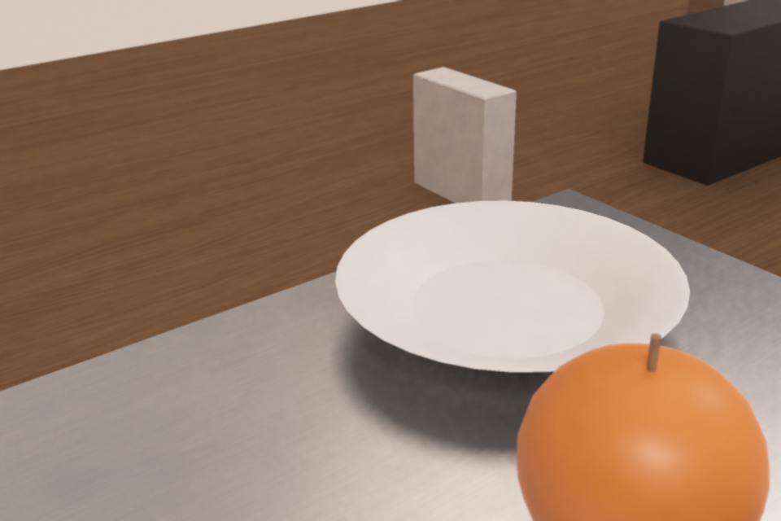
Which is the far one, the plate near (510, 284) or the spot at pixel (666, 159)? Answer: spot at pixel (666, 159)
Please tell me whether the spot at pixel (318, 267) or the spot at pixel (613, 370) is farther from the camera. Answer: spot at pixel (318, 267)
From where the camera is, is the spot at pixel (711, 443) the more distant one compared to the spot at pixel (573, 67)? True or false? Answer: False
Roughly how far is the spot at pixel (613, 370) from the plate near (510, 284) in the actual scene? (in feet) Just the number. Answer: 0.5
How far is the spot at pixel (354, 293) away from the spot at pixel (318, 267)? (in feet) Just the number. Answer: 6.6
Of the spot at pixel (354, 293) and the spot at pixel (5, 264), which has the smaller depth? Answer: spot at pixel (354, 293)
